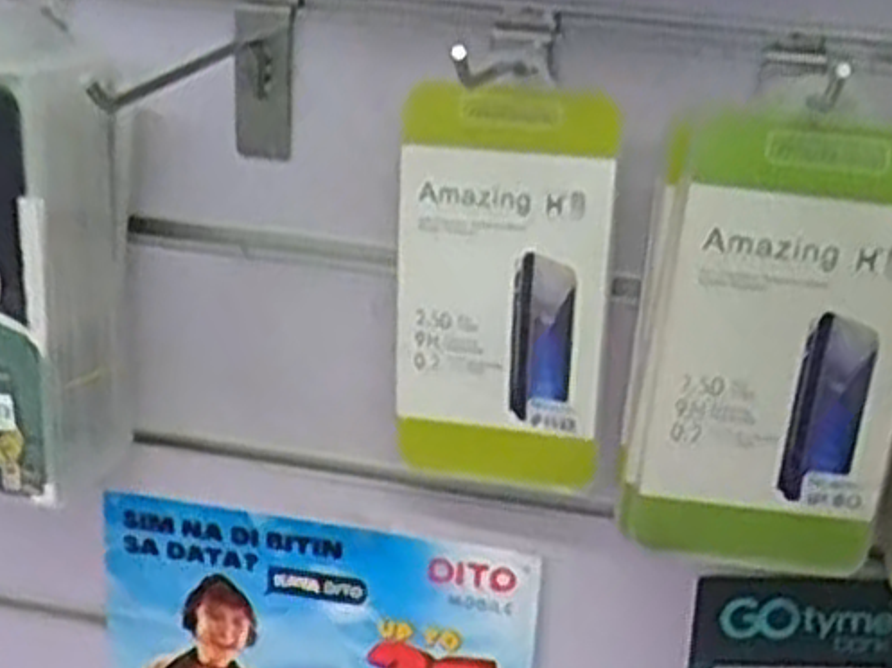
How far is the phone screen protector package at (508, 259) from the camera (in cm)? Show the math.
Edge pixels: (514, 85), (485, 482)
Real size: about 16.8 cm
Apparent size = sqrt((514 - 485)^2 + (482 - 85)^2) = 398 px
Focal length: about 1310 px
Depth = focal length * real size / apparent size = 1310 * 16.8 / 398 = 55.3 cm
